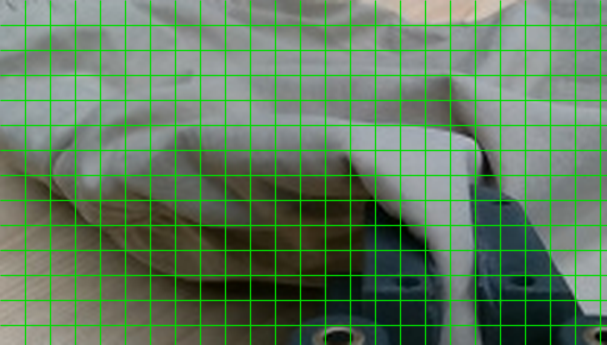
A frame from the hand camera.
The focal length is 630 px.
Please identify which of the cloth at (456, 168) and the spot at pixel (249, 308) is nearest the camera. cloth at (456, 168)
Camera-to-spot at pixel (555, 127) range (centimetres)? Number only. 12.9
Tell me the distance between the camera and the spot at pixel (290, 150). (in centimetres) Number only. 11.9
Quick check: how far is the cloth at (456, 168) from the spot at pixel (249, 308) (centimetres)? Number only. 16.7
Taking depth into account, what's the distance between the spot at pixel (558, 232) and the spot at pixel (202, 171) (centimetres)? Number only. 8.2
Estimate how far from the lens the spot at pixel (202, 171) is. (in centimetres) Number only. 15.4
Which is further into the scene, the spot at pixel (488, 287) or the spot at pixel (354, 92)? spot at pixel (354, 92)
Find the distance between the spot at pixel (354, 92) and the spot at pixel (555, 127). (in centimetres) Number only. 6.5
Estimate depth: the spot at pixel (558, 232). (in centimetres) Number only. 12.5
